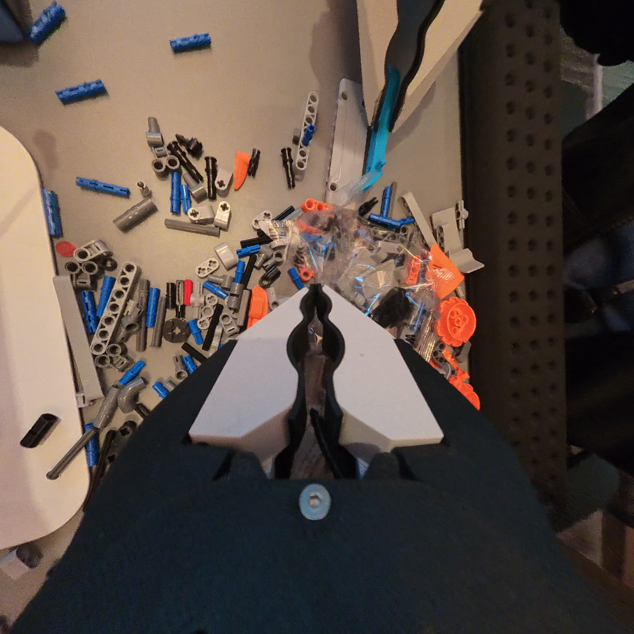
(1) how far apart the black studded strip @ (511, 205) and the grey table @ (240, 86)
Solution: That's roughly 222 mm.
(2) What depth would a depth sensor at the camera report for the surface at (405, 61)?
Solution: It's about 206 mm away.
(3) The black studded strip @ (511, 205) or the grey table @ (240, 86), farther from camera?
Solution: The black studded strip is the more distant one.
